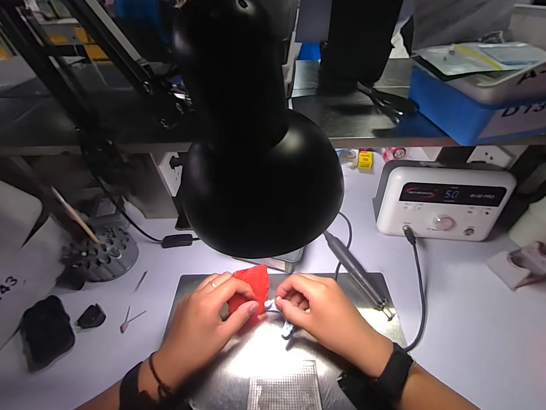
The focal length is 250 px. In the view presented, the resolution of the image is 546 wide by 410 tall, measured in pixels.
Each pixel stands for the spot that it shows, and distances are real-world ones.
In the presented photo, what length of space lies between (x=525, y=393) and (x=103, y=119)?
2.360 ft

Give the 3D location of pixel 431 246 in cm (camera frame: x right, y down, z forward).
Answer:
(33.5, 8.8, 51.9)

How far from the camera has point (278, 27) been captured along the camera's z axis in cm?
40.8

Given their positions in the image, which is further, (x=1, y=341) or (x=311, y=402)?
(x=1, y=341)

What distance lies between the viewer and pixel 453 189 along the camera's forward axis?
17.95 inches

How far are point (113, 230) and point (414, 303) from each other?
578mm

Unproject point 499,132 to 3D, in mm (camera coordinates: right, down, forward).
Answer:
(308, -98, 333)

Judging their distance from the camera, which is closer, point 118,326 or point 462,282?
point 118,326

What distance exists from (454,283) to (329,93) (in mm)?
478

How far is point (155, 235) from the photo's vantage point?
24.17 inches

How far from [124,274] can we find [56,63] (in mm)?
371

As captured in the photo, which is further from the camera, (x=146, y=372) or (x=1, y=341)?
(x=1, y=341)

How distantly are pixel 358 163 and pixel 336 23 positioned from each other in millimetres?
341

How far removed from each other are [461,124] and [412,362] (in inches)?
12.80

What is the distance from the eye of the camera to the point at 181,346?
315 mm

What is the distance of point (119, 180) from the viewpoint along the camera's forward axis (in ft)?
1.406

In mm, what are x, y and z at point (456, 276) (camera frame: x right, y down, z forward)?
(352, 136, 469)

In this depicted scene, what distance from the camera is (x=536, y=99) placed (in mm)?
307

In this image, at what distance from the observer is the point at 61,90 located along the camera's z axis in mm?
293

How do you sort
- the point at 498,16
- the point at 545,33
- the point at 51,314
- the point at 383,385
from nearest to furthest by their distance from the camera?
the point at 383,385 < the point at 545,33 < the point at 498,16 < the point at 51,314

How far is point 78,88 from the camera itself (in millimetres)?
305

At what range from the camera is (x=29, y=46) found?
26.7 cm

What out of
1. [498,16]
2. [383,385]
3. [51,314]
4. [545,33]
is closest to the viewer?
[383,385]
